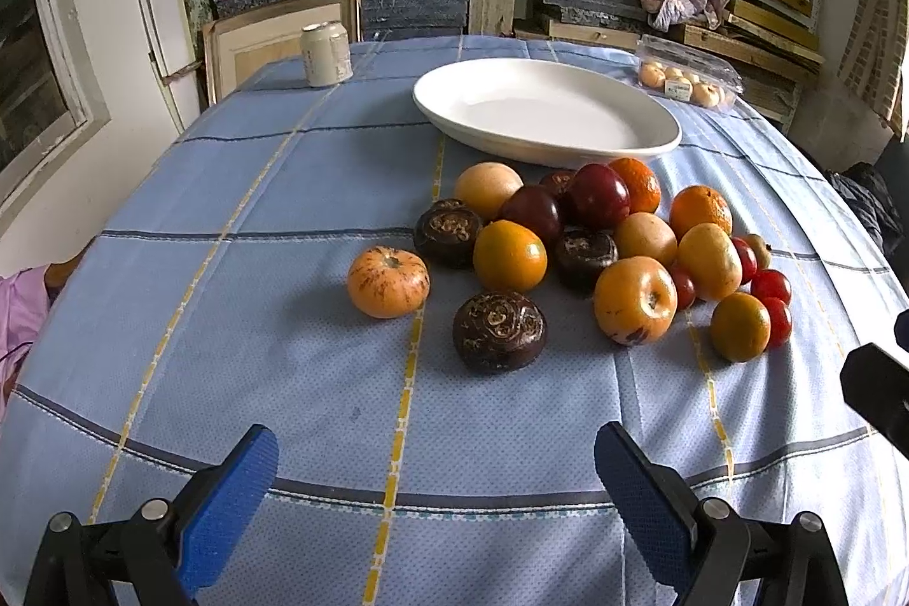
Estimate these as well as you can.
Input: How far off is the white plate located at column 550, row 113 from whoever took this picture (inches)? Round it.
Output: About 14 in.
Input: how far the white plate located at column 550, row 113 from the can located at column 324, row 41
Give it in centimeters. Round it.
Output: About 30 cm.
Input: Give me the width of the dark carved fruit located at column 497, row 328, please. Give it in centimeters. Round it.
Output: About 4 cm.
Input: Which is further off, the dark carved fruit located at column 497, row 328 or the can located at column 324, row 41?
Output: The can.
